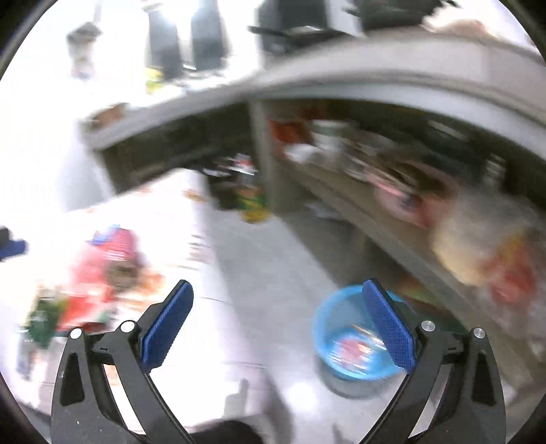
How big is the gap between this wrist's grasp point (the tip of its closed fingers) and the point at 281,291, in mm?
710

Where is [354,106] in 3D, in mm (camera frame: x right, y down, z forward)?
(417, -646, 960)

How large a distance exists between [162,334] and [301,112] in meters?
1.102

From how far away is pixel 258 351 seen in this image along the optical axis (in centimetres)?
59.8

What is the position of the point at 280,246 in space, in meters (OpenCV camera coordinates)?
(0.010, 0.106, 1.020)

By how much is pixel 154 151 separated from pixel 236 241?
1.028 m

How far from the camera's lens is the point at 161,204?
0.486 metres

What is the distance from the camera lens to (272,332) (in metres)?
0.653

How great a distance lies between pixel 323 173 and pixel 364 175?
17.3 cm

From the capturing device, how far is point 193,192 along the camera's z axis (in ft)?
1.810

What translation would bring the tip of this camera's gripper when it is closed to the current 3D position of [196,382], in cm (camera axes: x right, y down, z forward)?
(-7.9, 11.4, 1.8)

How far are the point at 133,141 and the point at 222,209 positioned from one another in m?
0.913

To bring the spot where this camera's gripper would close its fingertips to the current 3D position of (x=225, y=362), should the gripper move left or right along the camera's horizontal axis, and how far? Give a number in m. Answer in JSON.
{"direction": "left", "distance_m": 0.056}

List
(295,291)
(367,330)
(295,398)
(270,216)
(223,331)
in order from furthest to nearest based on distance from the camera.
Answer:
(270,216)
(295,291)
(367,330)
(295,398)
(223,331)

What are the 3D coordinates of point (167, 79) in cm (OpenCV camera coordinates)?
(-90.1, -118.3, 122.5)

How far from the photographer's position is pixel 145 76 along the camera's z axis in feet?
3.509

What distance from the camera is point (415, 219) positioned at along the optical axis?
434 mm

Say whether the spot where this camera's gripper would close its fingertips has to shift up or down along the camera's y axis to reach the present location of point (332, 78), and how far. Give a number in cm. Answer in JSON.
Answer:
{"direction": "up", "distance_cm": 31.8}

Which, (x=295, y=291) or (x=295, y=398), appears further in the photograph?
(x=295, y=291)

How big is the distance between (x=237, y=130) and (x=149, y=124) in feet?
2.172

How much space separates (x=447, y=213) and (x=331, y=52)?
39.5 centimetres

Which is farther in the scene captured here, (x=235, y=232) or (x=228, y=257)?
(x=235, y=232)

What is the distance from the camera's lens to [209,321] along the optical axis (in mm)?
220

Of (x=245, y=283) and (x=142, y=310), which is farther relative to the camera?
(x=245, y=283)

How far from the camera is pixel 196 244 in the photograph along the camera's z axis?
1.142ft

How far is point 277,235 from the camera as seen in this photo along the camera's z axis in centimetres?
109.7

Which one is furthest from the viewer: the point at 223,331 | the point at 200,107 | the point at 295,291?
the point at 200,107
